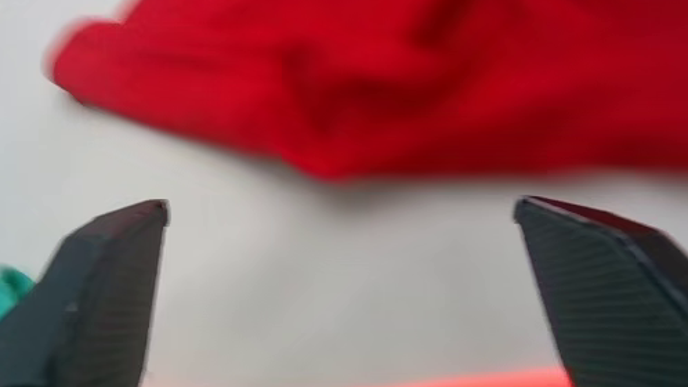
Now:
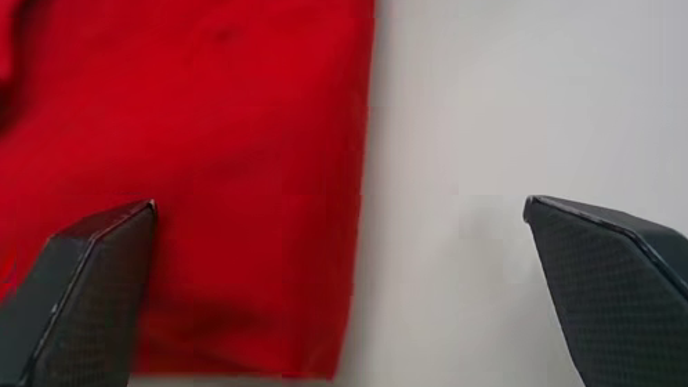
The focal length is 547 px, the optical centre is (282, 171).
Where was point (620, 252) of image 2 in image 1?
on the gripper
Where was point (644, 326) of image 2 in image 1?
on the gripper
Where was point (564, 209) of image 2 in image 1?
on the gripper
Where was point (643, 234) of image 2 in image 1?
on the gripper
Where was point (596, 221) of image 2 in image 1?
on the gripper
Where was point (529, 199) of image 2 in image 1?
on the gripper
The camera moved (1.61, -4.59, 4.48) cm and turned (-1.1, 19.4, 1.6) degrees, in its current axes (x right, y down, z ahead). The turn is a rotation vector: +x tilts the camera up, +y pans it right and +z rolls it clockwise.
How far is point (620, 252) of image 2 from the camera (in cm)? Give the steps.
Match in image 1: it moves with the camera, so can't triangulate
Depth by eye ≈ 7.2 cm
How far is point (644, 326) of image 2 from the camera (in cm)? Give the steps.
Match in image 1: it moves with the camera, so can't triangulate
Depth by eye ≈ 6.9 cm
